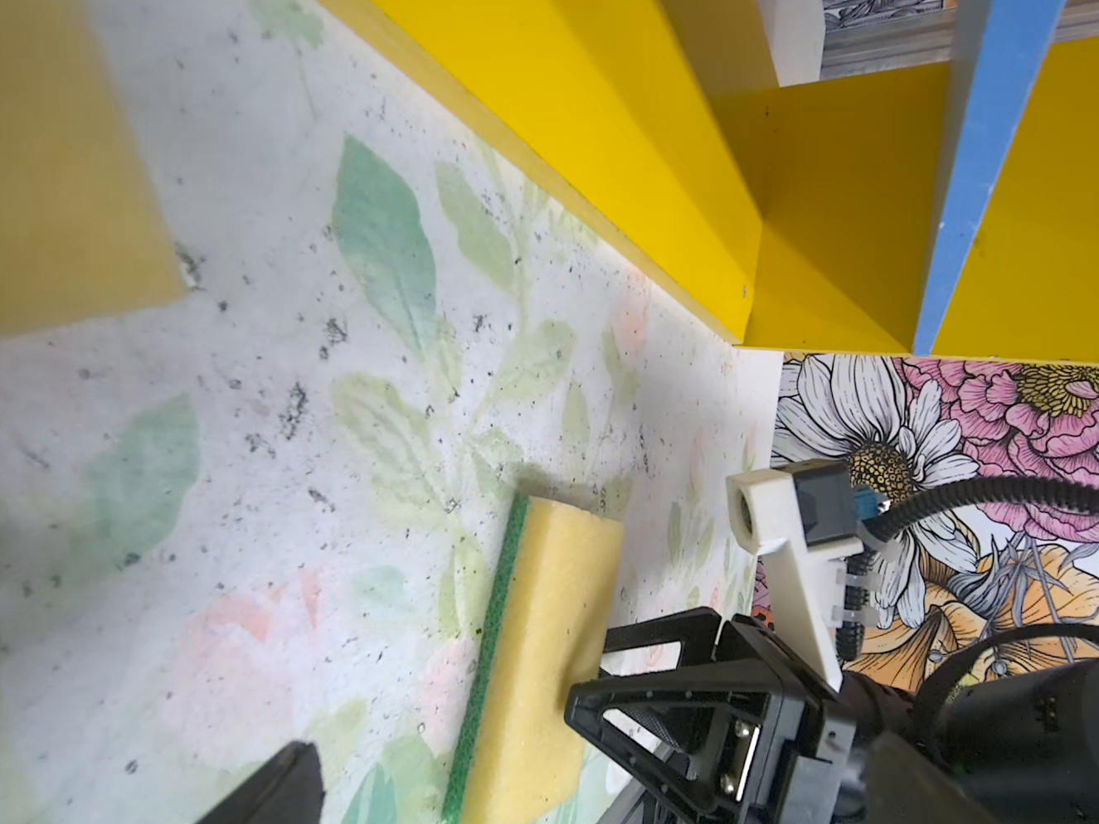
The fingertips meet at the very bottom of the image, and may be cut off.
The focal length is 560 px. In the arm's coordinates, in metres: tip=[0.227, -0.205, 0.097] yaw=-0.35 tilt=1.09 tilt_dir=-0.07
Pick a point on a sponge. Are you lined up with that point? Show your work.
Sponge: at (519, 751)
Spot straight below the gripper: (266, 644)
Gap right in the image: about 0.075 m
Gap up in the image: about -0.074 m
Image right, in the arm's axes = (cos(yaw), sin(yaw)) = (cos(-0.35), sin(-0.35)) = (0.939, -0.343)
Image up, in the arm's axes = (-sin(yaw), cos(yaw)) = (0.343, 0.939)
Move = gap right * image right + gap up * image up = 0.075 * (0.939, -0.343) + (-0.074) * (0.343, 0.939) = (0.045, -0.095) m
Target = tip + move = (0.227, -0.205) + (0.045, -0.095) = (0.272, -0.300) m
Length of the move = sqrt(0.045^2 + (-0.095)^2) = 0.105 m
Lined up (within 0.02 m)? 0.105 >= 0.02, so no
